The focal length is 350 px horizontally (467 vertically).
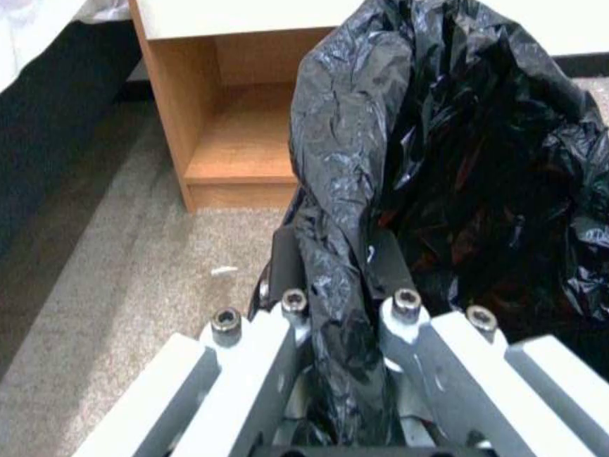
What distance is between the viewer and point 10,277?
643 mm

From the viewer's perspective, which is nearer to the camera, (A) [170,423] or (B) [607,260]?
(A) [170,423]

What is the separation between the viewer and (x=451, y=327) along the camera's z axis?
87 millimetres

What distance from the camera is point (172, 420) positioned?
7.7cm

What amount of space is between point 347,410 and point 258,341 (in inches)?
1.08

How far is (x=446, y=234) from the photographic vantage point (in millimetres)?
206

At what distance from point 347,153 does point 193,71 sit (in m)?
0.67

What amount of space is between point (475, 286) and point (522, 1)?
0.86 meters

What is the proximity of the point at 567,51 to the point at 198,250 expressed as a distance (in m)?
0.98

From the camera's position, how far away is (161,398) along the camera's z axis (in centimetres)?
7.6

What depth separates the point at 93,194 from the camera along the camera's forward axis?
0.77m

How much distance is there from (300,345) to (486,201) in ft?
0.49

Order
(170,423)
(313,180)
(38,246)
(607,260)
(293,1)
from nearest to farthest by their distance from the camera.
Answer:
(170,423) → (313,180) → (607,260) → (293,1) → (38,246)

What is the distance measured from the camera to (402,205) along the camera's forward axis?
183 millimetres

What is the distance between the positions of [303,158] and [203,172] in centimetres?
59.4

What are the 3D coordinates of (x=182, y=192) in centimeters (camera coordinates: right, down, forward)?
(-25.0, -5.6, 69.9)

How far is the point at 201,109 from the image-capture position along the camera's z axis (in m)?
0.75

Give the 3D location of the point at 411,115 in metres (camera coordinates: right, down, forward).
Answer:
(0.049, -0.039, 0.160)

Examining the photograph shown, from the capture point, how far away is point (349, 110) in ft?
0.43

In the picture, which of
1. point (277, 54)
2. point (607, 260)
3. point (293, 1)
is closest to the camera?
point (607, 260)

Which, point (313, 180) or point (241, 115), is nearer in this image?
point (313, 180)

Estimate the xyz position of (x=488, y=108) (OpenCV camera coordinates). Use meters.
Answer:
(0.090, -0.044, 0.170)

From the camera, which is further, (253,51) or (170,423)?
(253,51)
